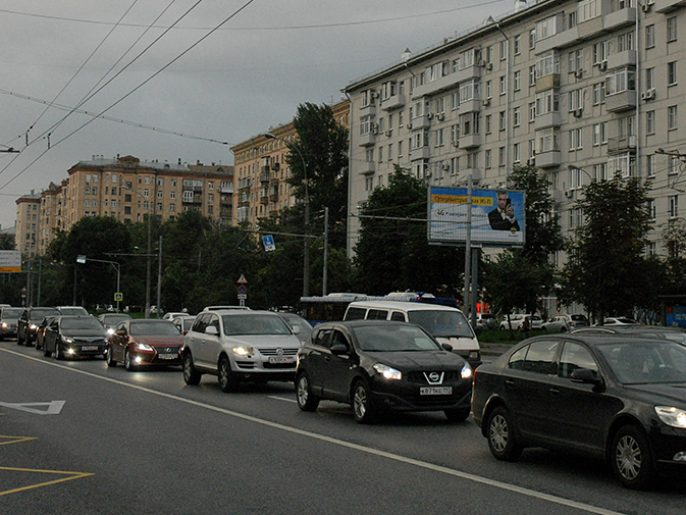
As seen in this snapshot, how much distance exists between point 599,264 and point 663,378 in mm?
34355

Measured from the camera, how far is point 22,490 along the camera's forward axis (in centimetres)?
849

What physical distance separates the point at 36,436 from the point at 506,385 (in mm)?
5994

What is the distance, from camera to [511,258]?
51.0 m

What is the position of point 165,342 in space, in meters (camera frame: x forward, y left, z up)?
(25.29, 4.73, -2.26)

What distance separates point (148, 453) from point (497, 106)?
198ft

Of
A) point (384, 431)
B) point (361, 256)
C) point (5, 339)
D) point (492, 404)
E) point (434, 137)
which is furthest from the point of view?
point (434, 137)

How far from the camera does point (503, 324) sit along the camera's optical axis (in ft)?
220

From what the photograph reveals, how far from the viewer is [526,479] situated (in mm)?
8805

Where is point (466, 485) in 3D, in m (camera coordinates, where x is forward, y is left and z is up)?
(8.49, -1.12, -2.07)

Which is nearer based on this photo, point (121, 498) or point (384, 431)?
point (121, 498)

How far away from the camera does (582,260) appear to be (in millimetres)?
43125

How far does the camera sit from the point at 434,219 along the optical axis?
46.9 m

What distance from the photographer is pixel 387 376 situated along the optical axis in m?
13.2

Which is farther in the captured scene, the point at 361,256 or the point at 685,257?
the point at 361,256

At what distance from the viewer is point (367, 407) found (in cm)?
1332

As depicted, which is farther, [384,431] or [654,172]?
[654,172]

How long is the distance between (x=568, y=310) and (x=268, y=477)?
197 ft

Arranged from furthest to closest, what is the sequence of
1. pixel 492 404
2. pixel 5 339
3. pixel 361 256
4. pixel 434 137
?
pixel 434 137, pixel 361 256, pixel 5 339, pixel 492 404

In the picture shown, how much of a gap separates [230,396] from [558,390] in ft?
32.0

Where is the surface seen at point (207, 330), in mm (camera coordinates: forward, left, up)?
(19910, 2848, -1545)

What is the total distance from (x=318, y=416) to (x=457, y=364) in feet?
7.98

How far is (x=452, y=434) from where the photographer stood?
40.4 ft
